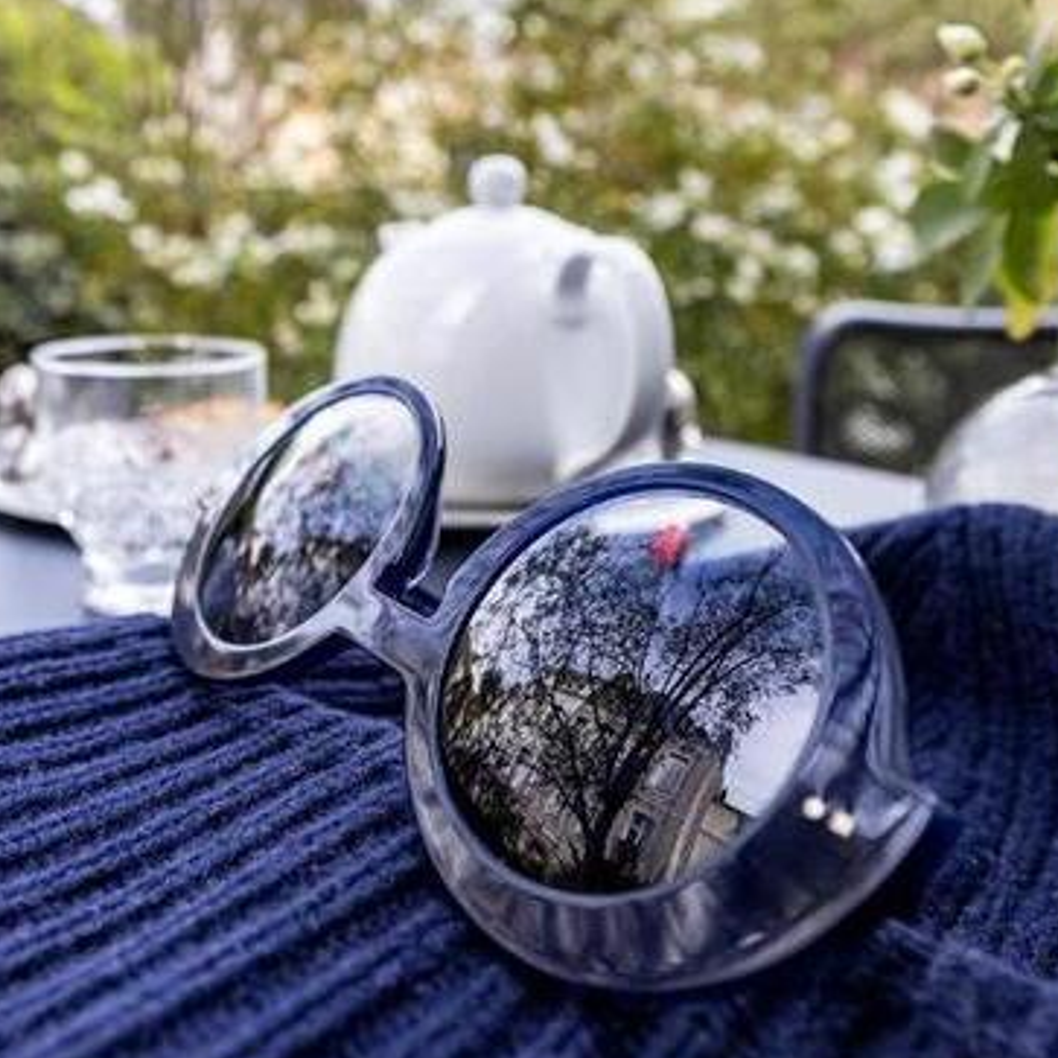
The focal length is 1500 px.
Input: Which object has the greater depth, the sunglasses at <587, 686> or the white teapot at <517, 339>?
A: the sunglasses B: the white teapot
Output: B
